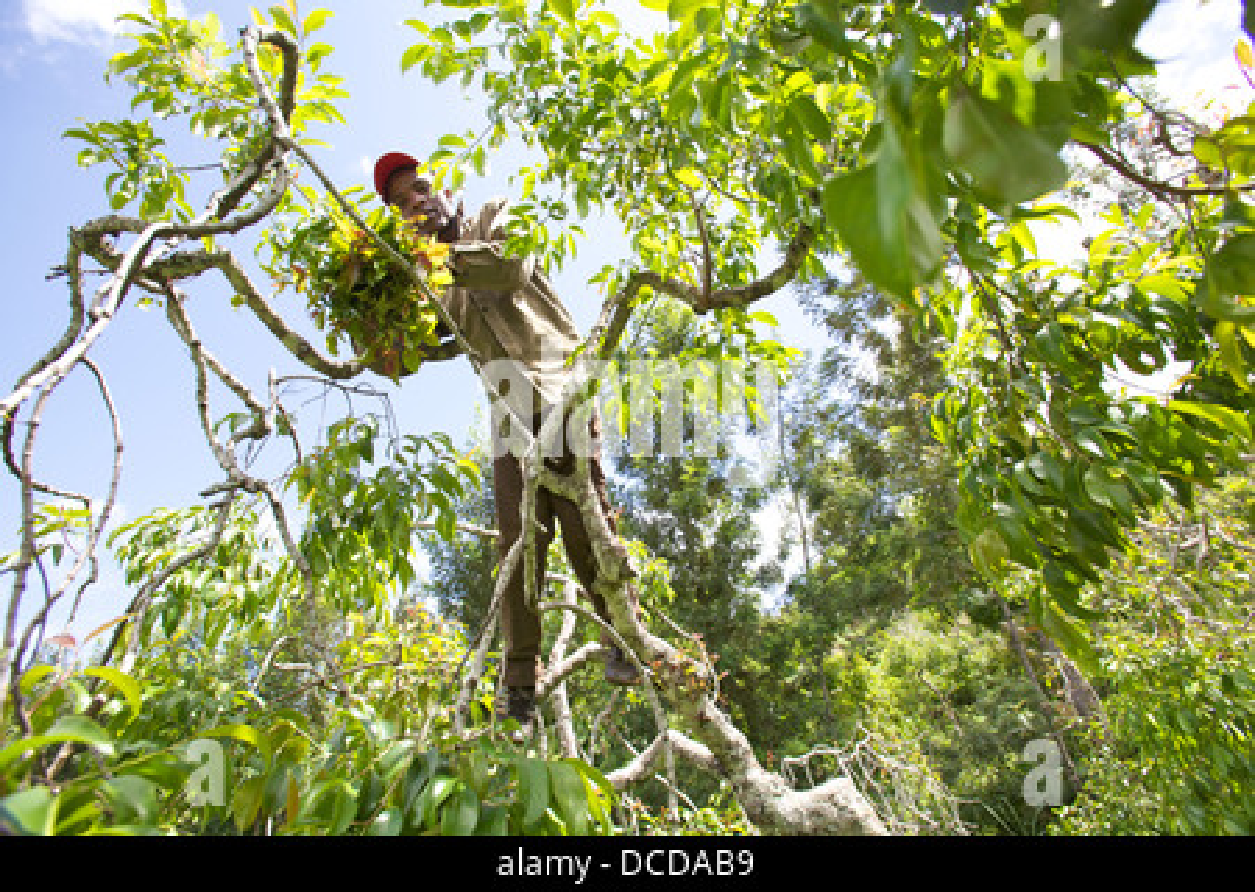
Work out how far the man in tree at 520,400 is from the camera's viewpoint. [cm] About 242.4 centimeters
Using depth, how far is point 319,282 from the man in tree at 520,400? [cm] About 82.5 centimeters
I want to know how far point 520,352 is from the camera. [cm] About 245.5 centimeters
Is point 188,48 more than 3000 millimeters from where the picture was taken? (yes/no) No
